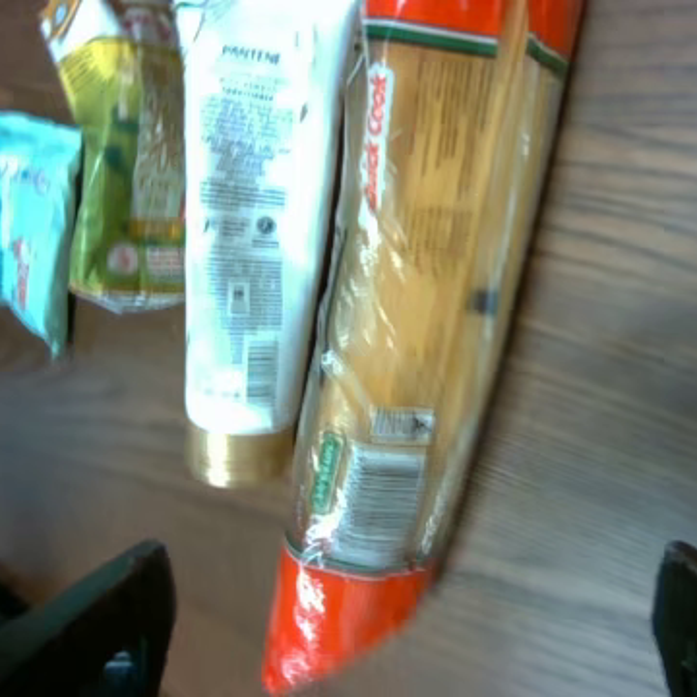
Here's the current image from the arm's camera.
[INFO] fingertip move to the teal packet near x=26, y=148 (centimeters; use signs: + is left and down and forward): (21.3, -2.8, 28.2)
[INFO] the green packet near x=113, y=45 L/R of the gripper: left
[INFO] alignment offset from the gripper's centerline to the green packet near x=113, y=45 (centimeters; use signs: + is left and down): (12.0, -7.7)
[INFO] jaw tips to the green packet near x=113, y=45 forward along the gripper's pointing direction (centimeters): 20.4
